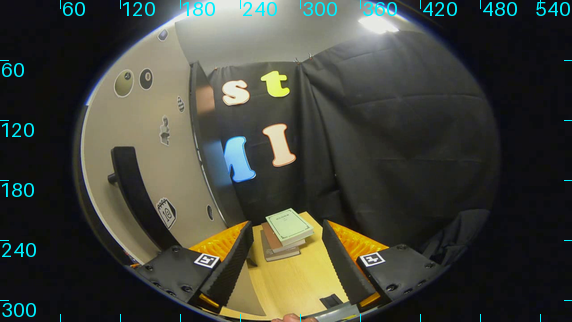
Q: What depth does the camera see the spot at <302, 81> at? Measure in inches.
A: Around 34.1 inches.
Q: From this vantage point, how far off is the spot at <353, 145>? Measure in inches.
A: Around 28.7 inches.
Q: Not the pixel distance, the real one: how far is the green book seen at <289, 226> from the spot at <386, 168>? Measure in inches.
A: Around 22.8 inches.
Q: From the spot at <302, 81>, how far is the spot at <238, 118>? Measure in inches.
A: Around 21.9 inches.
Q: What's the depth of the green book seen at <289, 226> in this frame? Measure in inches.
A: Around 23.5 inches.
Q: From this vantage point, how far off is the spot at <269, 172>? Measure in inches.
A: Around 33.4 inches.
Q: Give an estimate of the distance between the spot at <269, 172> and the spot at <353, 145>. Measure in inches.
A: Around 20.4 inches.
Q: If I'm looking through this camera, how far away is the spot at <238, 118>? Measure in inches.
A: Around 30.2 inches.
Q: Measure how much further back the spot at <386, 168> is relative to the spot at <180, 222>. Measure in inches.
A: Around 17.5 inches.
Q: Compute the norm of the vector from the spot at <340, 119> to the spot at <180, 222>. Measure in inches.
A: Around 34.0 inches.
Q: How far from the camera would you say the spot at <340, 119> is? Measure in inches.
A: Around 29.7 inches.
